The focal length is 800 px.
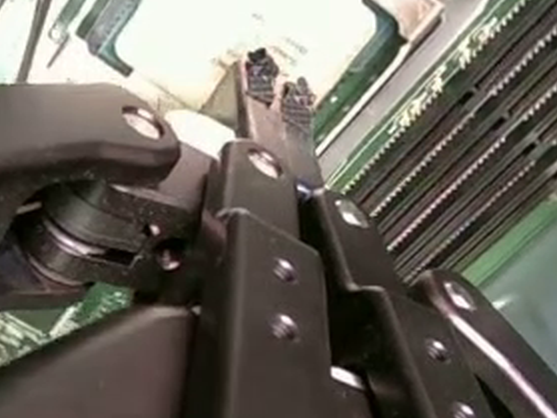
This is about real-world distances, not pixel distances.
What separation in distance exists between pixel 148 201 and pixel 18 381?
1.95 inches

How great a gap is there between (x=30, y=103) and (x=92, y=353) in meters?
0.042

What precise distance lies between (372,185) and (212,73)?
4.8cm

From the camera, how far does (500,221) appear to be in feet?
0.652

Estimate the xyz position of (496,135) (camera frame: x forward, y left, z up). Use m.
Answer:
(0.187, -0.049, 0.016)

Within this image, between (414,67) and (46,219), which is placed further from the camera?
(414,67)

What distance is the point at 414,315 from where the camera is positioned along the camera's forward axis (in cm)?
11.0

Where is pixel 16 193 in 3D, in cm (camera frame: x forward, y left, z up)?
(9.8, 3.3, 0.2)

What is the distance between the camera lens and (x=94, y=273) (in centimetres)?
11.4

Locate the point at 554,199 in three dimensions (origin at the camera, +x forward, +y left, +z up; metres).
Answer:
(0.197, -0.065, 0.002)

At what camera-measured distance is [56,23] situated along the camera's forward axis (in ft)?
0.541

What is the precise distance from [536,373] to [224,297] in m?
0.056

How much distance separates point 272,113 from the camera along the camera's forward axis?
6.11 inches

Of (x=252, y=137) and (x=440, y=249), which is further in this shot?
(x=440, y=249)

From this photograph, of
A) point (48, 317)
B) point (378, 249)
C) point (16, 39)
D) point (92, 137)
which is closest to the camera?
point (92, 137)

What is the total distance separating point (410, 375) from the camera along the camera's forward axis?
0.096 metres

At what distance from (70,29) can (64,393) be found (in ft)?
0.361

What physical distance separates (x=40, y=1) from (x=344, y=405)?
110 mm

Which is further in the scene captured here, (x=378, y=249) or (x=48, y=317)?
(x=48, y=317)

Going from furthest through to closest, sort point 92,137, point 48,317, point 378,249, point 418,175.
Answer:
point 48,317
point 418,175
point 378,249
point 92,137

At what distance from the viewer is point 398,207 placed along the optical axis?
0.194 m

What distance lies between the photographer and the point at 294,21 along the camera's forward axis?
16.4 cm

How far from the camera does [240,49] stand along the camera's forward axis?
16.6cm
